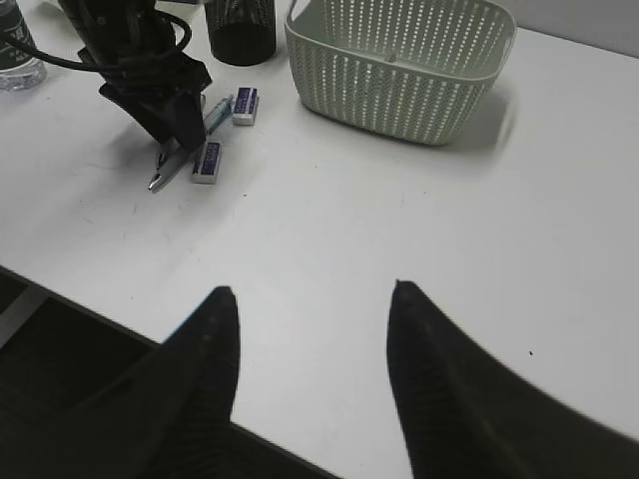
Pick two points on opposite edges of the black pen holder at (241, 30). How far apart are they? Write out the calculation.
True size ≈ 7.5 cm
Edge pixels: (208, 33), (276, 33)
Size in pixels = 276 − 208 = 68 px
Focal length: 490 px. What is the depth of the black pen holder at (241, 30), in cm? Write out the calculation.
Depth = focal length × true size / size in pixels = 490 × 7.5 / 68 = 54.0 cm
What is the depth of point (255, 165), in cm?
46.5
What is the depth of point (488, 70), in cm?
48.7
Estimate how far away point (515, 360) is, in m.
0.355
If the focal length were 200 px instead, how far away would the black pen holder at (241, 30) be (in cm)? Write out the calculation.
Depth = focal length × true size / size in pixels = 200 × 7.5 / 68 = 22.1 cm
